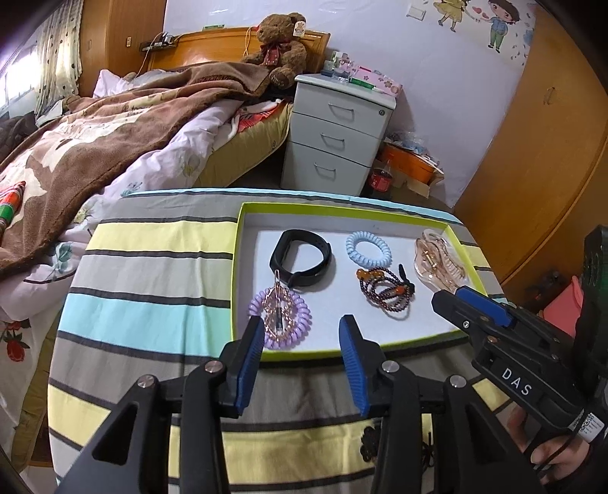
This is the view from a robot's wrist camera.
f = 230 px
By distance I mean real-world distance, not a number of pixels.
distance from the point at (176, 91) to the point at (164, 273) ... 91 centimeters
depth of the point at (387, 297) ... 21 centimeters
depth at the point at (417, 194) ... 108 centimeters
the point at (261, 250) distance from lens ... 24 centimeters
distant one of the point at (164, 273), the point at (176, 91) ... The point at (176, 91)
